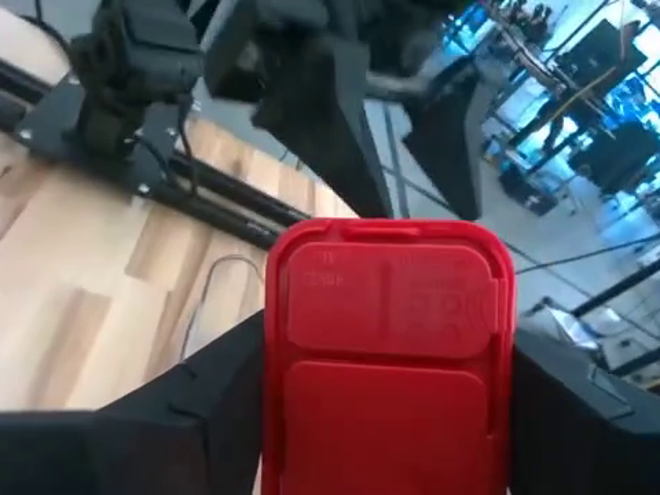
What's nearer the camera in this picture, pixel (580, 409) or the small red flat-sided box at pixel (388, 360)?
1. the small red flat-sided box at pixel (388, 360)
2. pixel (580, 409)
2
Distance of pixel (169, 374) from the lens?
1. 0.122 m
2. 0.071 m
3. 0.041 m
2
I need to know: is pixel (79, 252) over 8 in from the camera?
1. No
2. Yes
2
